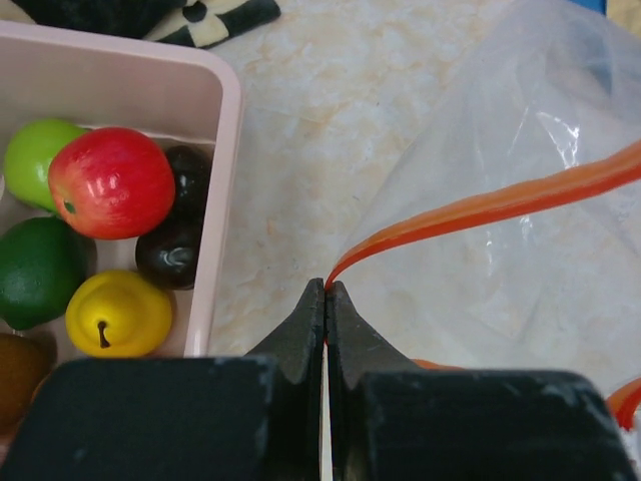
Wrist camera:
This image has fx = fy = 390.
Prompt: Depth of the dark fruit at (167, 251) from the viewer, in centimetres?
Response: About 30.7 centimetres from the camera.

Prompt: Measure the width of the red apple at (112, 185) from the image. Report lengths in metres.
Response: 0.079 metres

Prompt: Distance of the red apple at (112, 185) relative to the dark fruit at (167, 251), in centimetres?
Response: Around 7.0 centimetres, point to point.

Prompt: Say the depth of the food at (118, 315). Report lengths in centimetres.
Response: About 26.8 centimetres.

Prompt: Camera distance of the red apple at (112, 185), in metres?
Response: About 0.255 metres.

